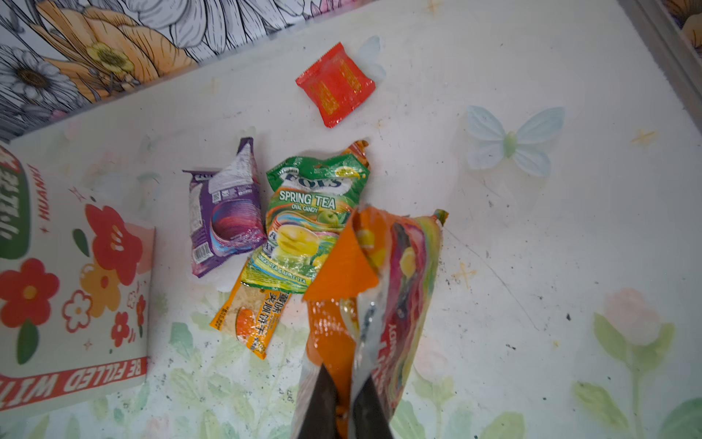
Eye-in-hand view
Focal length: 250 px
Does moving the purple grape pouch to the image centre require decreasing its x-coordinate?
no
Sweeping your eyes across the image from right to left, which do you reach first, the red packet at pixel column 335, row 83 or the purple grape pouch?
the red packet
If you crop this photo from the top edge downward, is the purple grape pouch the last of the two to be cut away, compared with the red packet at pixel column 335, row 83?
yes
